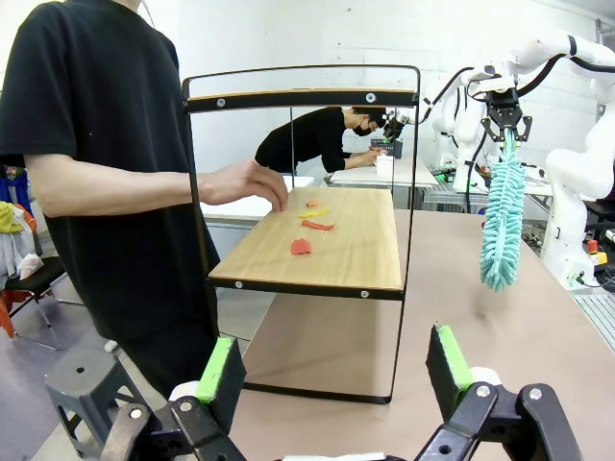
Let me know the depth of the spot at column 332, row 17. (Unit: mm) Roughly is fine. Leave out the unit.
3007
the depth at the table at pixel column 370, row 177 (mm)? Roughly is fine. Leave out the unit.
1957
Which object lies further away from the lens, the spot at column 160, row 272 or the spot at column 355, row 382?
spot at column 160, row 272
Which sits in front relative to the camera, the spot at column 117, row 367 or the spot at column 262, row 396?
spot at column 262, row 396
Estimate how far the table at pixel column 370, row 177 lies from the spot at column 262, row 396 in the physical scene. (Unit: mm) Roughly is fine. Leave out the unit.
1703
What is the Euclidean distance between the spot at column 355, row 382 and the spot at column 332, row 17 (mm)? Roughly is fine. Leave out the unit.
3516
